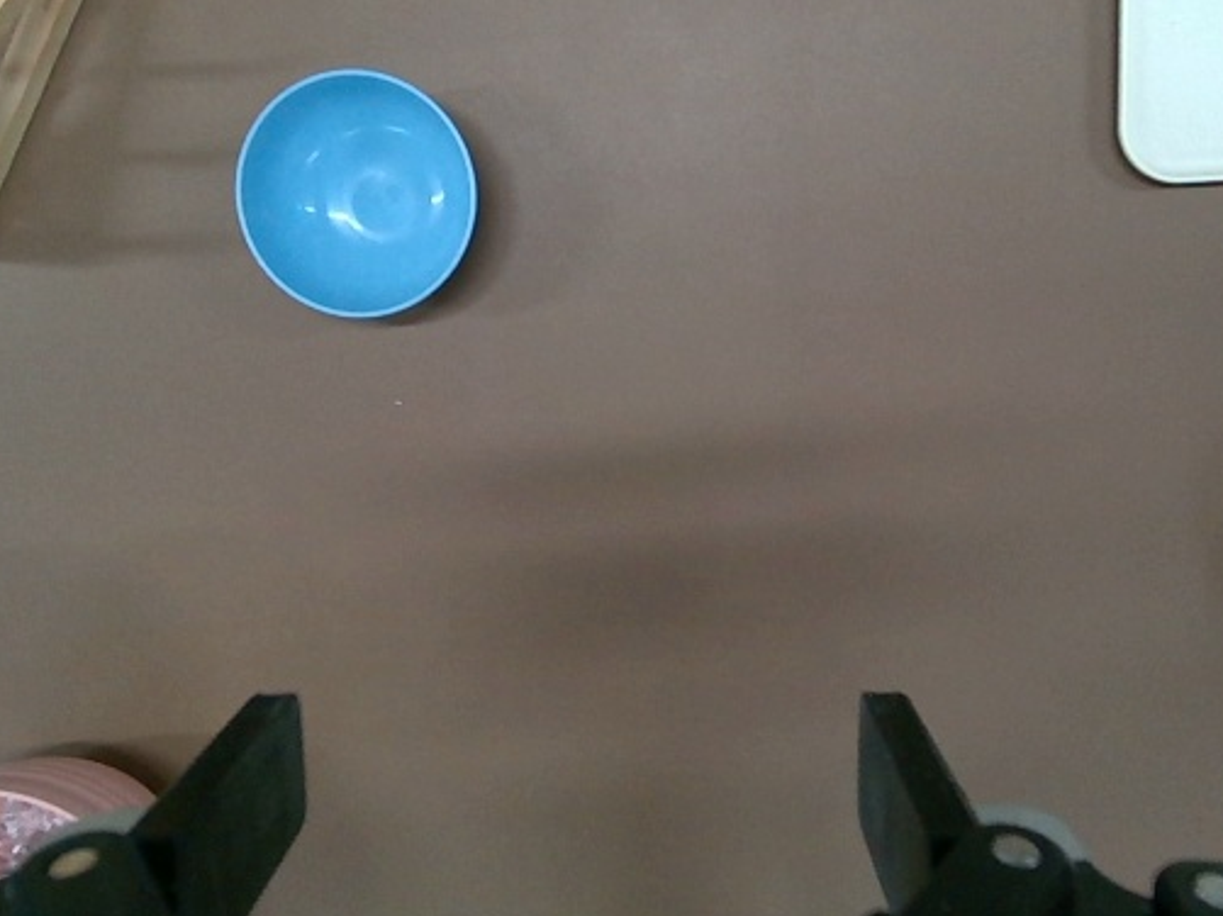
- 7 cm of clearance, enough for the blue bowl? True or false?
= false
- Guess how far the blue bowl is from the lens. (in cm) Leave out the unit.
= 55.3
